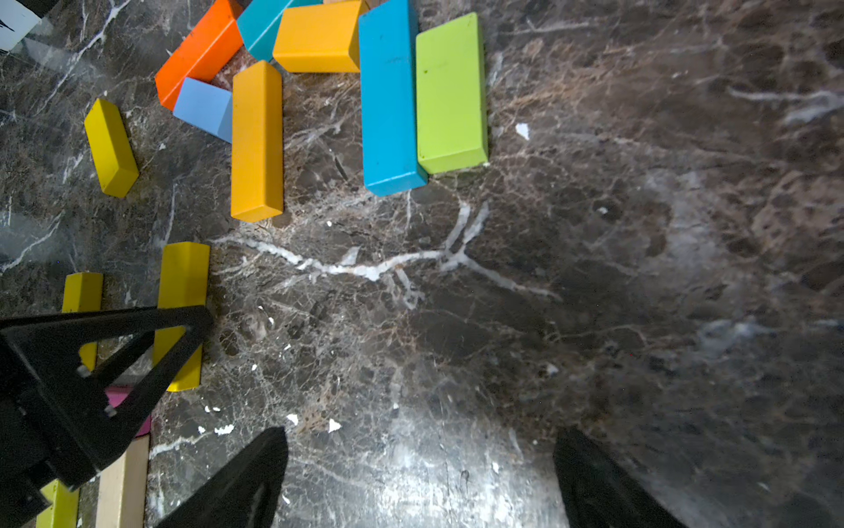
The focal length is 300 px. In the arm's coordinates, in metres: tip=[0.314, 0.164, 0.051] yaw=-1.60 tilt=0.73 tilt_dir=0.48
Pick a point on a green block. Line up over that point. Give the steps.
Green block: at (449, 46)
Spot straight below the gripper: (456, 407)
Error right in the image ~ 0.006 m, ignoring height (the point only appears left of the landing spot because of the viewpoint)
Error up in the image ~ 0.151 m
Image right, in the arm's axes = (cos(yaw), sin(yaw)) = (cos(-1.60), sin(-1.60)) = (-0.029, -1.000)
Image up, in the arm's axes = (-sin(yaw), cos(yaw)) = (1.000, -0.029)
Move = error right * image right + error up * image up = 0.006 * (-0.029, -1.000) + 0.151 * (1.000, -0.029) = (0.151, -0.010) m
Target = tip + move = (0.314, 0.164) + (0.151, -0.010) = (0.465, 0.154) m
Length of the move = sqrt(0.151**2 + (-0.010)**2) = 0.151 m
Already lined up (within 0.02 m)? 0.151 >= 0.02, so no
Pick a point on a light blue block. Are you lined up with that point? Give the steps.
Light blue block: at (388, 26)
Spot straight below the gripper: (456, 407)
Error right in the image ~ -0.027 m
Error up in the image ~ 0.173 m
Image right, in the arm's axes = (cos(yaw), sin(yaw)) = (cos(-1.60), sin(-1.60)) = (-0.029, -1.000)
Image up, in the arm's axes = (-sin(yaw), cos(yaw)) = (1.000, -0.029)
Move = error right * image right + error up * image up = -0.027 * (-0.029, -1.000) + 0.173 * (1.000, -0.029) = (0.174, 0.022) m
Target = tip + move = (0.314, 0.164) + (0.174, 0.022) = (0.488, 0.186) m
Length of the move = sqrt(0.174**2 + 0.022**2) = 0.175 m
Lined up (within 0.02 m)? 0.175 >= 0.02, so no
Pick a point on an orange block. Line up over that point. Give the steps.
Orange block: at (212, 42)
Spot straight below the gripper: (456, 407)
Error right in the image ~ -0.168 m
Error up in the image ~ 0.217 m
Image right, in the arm's axes = (cos(yaw), sin(yaw)) = (cos(-1.60), sin(-1.60)) = (-0.029, -1.000)
Image up, in the arm's axes = (-sin(yaw), cos(yaw)) = (1.000, -0.029)
Move = error right * image right + error up * image up = -0.168 * (-0.029, -1.000) + 0.217 * (1.000, -0.029) = (0.222, 0.162) m
Target = tip + move = (0.314, 0.164) + (0.222, 0.162) = (0.536, 0.326) m
Length of the move = sqrt(0.222**2 + 0.162**2) = 0.275 m
Already lined up (within 0.02 m)? 0.275 >= 0.02, so no
